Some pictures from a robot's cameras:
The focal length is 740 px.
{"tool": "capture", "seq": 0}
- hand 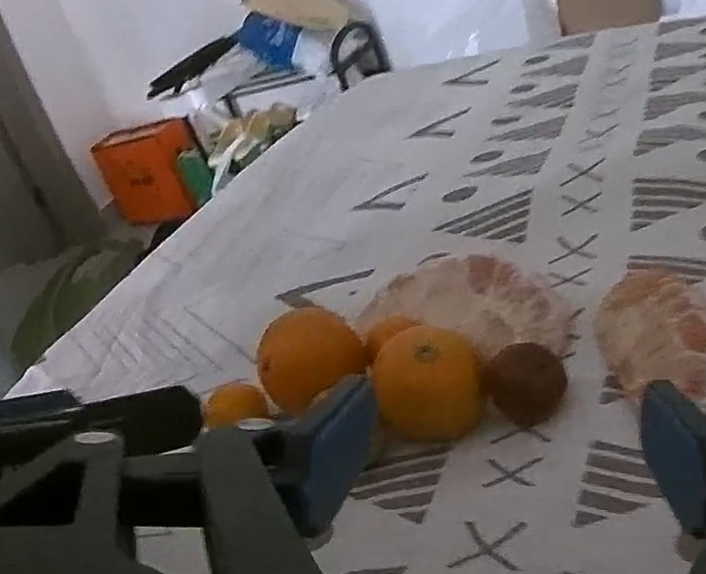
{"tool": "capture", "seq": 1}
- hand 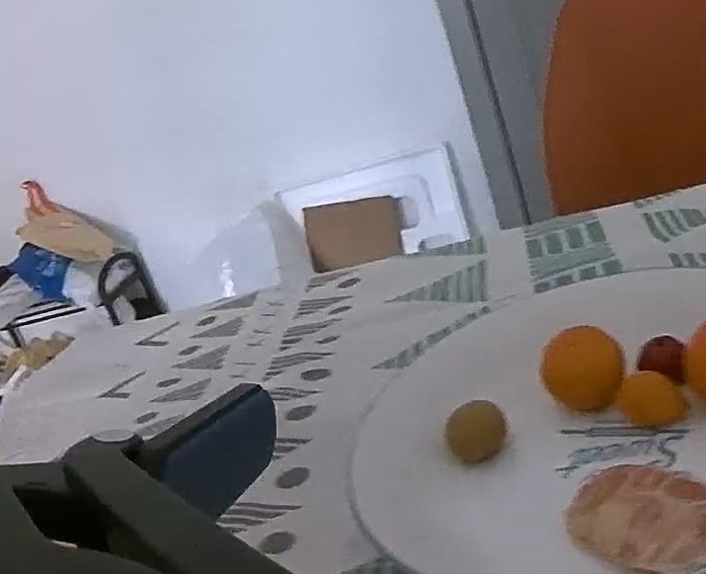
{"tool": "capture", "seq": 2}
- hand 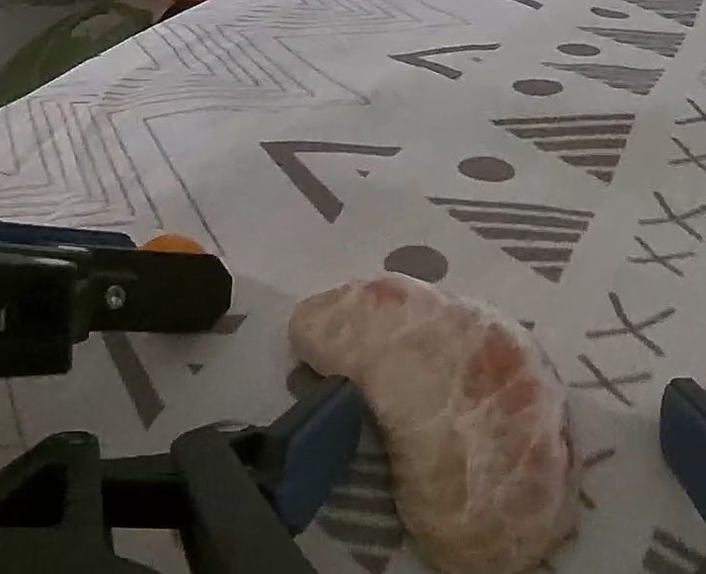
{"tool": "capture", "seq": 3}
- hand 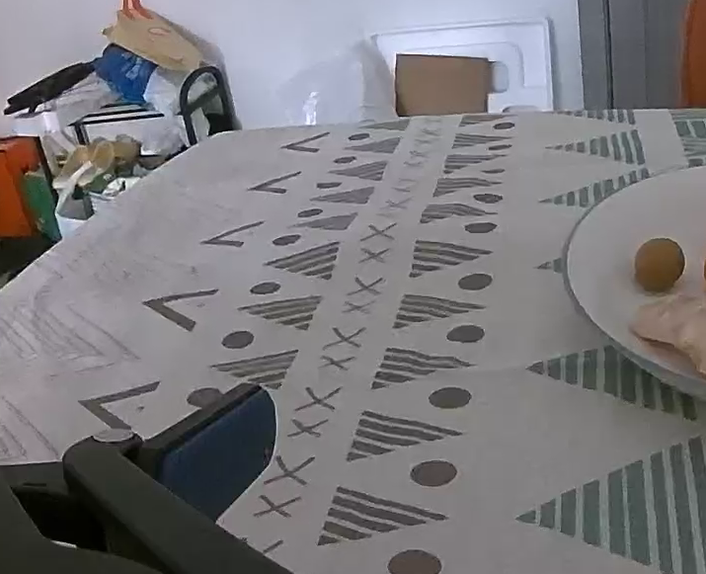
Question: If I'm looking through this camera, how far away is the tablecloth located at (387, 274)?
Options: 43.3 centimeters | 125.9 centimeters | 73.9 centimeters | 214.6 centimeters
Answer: 43.3 centimeters

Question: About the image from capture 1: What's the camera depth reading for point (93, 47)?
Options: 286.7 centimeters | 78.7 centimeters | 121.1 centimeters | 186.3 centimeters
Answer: 186.3 centimeters

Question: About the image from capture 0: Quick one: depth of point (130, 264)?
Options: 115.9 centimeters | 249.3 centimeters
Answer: 249.3 centimeters

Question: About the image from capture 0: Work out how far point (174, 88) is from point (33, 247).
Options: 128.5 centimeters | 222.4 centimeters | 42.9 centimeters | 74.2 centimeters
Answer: 128.5 centimeters

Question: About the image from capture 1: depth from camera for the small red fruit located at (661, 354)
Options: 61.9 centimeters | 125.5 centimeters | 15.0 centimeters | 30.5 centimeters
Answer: 30.5 centimeters

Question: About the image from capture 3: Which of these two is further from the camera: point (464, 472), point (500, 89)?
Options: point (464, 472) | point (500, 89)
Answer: point (500, 89)

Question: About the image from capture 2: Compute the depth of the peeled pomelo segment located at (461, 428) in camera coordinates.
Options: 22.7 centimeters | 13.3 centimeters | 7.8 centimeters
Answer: 13.3 centimeters

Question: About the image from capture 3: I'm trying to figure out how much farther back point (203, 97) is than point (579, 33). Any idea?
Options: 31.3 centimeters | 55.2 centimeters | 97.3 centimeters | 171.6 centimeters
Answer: 31.3 centimeters

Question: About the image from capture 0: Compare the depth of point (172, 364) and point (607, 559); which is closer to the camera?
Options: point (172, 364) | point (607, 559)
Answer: point (607, 559)

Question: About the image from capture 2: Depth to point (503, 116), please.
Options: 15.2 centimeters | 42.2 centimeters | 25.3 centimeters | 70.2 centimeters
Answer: 25.3 centimeters

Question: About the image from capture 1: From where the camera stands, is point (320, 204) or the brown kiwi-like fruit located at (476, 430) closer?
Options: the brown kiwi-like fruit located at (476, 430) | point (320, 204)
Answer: the brown kiwi-like fruit located at (476, 430)

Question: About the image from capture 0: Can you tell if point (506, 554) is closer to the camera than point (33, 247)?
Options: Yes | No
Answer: Yes

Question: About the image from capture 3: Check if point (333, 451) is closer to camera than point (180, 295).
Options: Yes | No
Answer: Yes

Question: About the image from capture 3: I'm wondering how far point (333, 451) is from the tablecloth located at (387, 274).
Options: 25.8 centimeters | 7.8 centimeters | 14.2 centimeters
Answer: 14.2 centimeters

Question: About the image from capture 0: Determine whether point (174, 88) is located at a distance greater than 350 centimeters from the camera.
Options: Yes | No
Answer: No

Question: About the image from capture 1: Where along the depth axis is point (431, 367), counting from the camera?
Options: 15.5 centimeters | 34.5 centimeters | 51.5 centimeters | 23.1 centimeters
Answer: 34.5 centimeters

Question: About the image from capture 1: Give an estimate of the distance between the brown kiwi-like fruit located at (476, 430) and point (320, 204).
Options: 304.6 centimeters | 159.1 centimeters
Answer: 159.1 centimeters

